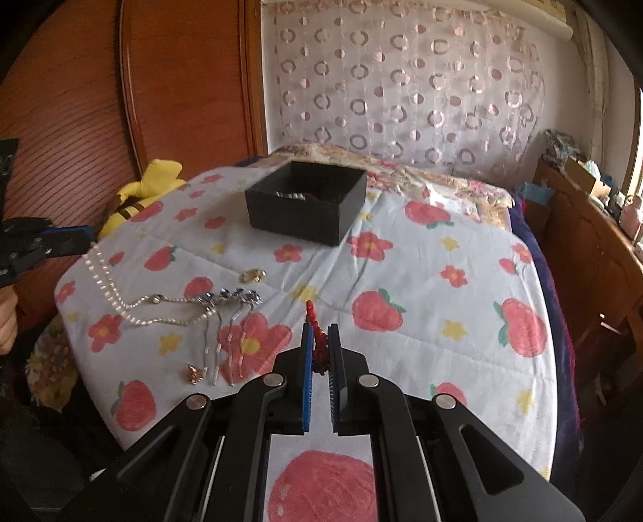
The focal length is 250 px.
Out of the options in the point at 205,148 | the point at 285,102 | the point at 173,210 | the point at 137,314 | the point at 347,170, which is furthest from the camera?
the point at 285,102

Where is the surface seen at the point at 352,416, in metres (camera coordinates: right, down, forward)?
(0.010, 0.045, 0.067)

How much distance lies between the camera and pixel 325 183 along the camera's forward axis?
36.5cm

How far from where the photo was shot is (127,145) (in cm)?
61.7

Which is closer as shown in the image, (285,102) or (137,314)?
(137,314)

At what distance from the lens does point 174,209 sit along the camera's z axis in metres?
0.384

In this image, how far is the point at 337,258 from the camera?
0.278m

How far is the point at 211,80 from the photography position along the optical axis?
82.1 cm

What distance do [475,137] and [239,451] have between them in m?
2.195

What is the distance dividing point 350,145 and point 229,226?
1988mm

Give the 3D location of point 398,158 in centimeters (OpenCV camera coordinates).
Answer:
(66.8, -96.8, 188.6)

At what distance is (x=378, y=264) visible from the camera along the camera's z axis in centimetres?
27.0

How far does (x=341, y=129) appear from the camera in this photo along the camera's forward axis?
1902 mm

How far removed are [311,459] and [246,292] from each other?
16.7 centimetres

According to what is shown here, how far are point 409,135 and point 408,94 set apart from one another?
1.195 feet

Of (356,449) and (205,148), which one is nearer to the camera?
(356,449)

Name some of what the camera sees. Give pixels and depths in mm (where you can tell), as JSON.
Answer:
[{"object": "bed", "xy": [422, 289], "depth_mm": 241}, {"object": "black box", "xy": [306, 205], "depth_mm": 267}, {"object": "red bracelet", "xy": [318, 337]}]

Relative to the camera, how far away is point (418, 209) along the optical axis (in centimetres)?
36.3
